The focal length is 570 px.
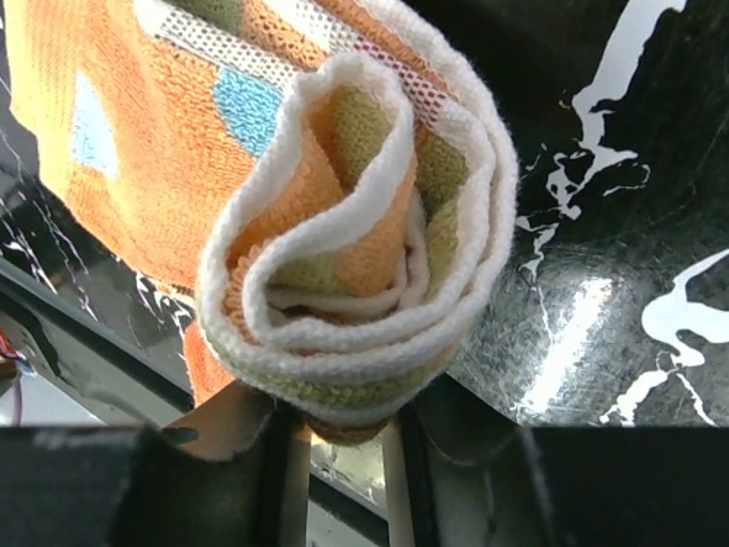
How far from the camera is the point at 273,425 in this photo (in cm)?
8.6

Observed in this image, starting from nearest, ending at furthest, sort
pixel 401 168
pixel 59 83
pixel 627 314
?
1. pixel 401 168
2. pixel 627 314
3. pixel 59 83

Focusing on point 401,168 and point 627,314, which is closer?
point 401,168

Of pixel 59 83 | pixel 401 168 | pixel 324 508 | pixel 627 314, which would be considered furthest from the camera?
pixel 324 508

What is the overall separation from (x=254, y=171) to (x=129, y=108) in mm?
61

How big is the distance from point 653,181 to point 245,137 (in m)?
0.076

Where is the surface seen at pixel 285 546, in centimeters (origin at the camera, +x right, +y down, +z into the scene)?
(-1.3, 4.5, 9.6)

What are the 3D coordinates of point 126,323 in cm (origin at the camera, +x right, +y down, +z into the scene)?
(-12.3, 2.6, 29.3)

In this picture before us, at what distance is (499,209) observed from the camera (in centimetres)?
8.8

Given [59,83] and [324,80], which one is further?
[59,83]

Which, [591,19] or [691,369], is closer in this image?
[591,19]

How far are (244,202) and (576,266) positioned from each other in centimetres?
7.2

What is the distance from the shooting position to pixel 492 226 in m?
0.088

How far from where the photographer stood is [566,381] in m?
0.144

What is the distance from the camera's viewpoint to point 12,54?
5.94 inches

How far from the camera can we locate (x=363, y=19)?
0.093 meters

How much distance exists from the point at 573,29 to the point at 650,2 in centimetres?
1.2

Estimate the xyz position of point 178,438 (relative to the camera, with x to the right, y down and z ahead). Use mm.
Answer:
(-24, 21, 73)

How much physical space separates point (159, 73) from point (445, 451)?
9.0 cm

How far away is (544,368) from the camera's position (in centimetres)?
14.5

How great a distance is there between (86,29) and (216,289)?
8.1 cm

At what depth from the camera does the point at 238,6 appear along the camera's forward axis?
0.101m

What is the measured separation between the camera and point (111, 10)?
115 millimetres
